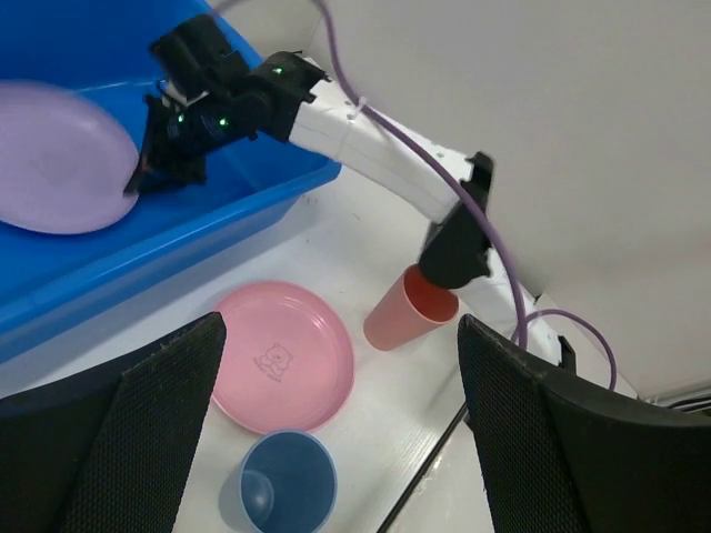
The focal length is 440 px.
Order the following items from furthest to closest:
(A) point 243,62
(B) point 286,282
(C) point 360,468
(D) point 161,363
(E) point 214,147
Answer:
1. (B) point 286,282
2. (C) point 360,468
3. (E) point 214,147
4. (A) point 243,62
5. (D) point 161,363

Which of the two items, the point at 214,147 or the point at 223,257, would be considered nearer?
the point at 214,147

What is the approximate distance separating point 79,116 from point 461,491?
694mm

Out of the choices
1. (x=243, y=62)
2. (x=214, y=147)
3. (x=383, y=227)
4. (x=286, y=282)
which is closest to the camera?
(x=243, y=62)

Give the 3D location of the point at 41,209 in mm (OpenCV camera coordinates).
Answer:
(-355, -69, 488)

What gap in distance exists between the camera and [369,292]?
2.215 ft

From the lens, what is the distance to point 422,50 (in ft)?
2.702

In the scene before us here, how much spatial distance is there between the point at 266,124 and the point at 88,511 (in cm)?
39.5

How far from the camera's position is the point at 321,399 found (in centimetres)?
54.3

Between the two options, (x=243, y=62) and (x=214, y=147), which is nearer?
(x=243, y=62)

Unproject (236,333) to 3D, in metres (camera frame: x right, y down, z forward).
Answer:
(-0.146, 0.077, 0.532)

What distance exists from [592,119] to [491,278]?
1.363 feet

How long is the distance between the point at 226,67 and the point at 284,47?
555 millimetres

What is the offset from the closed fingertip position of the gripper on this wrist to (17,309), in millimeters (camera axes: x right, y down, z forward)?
(-241, 12, 165)

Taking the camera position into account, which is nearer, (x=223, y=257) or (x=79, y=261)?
(x=79, y=261)

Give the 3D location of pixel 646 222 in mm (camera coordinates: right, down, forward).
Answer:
(488, -81, 726)

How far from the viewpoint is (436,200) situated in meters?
0.441

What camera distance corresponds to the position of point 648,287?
2.514ft

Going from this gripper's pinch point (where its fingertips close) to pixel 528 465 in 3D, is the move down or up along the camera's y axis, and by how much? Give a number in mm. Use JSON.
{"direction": "down", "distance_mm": 23}

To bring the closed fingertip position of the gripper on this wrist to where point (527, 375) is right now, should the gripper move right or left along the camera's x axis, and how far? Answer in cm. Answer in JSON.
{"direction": "right", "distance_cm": 4.2}

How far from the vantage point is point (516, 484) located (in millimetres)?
94

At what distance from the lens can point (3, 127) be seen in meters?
0.500

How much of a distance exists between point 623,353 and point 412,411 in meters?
0.508

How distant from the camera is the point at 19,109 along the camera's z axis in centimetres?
51.5

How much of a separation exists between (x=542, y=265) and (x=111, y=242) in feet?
2.465

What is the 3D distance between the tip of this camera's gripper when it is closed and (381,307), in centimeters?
44.4

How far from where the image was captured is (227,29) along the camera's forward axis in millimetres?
606
